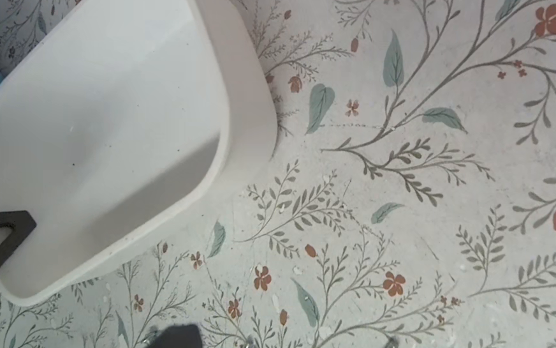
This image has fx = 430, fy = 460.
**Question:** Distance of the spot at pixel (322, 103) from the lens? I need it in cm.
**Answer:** 28.5 cm.

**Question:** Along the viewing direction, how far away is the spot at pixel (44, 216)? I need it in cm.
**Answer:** 42.2 cm.

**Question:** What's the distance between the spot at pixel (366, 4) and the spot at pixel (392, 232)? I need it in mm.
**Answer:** 133 mm.

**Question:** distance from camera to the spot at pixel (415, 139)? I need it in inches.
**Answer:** 9.5 in.

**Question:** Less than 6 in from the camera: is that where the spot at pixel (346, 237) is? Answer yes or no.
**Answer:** No.

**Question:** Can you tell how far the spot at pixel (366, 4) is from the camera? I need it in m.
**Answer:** 0.257 m.

